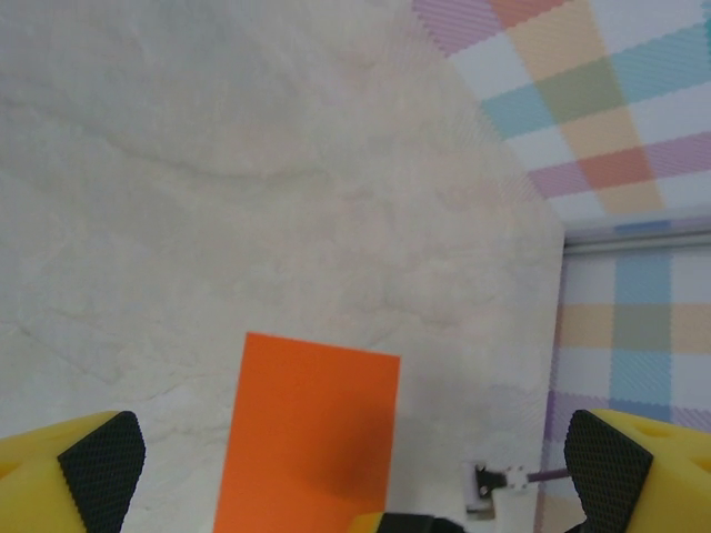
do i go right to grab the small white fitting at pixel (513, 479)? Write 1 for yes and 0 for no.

1

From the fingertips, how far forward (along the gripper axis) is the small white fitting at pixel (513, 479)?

17.9 centimeters

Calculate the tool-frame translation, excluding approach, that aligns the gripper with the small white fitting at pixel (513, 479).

13.7 centimeters to the right; 24.5 centimeters down

